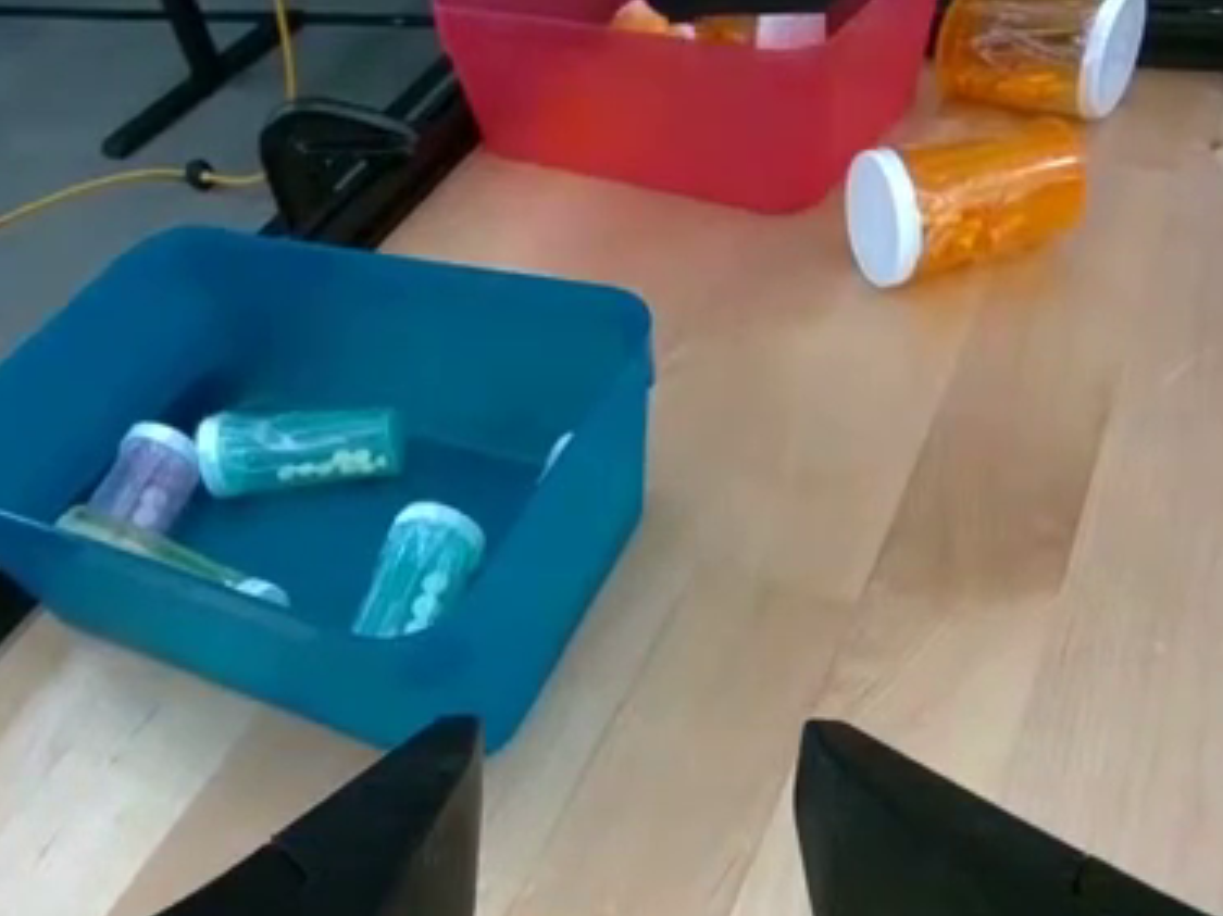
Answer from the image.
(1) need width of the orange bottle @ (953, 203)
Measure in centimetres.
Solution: 4.0 centimetres.
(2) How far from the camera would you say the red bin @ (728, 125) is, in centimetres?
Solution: 40.0 centimetres.
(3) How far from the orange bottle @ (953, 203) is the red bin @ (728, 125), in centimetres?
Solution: 9.7 centimetres.
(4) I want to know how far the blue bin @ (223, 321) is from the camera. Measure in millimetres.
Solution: 366 millimetres.
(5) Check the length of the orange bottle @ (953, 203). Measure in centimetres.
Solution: 7.8 centimetres.
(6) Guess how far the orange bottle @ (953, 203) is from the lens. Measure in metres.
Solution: 0.348 metres.
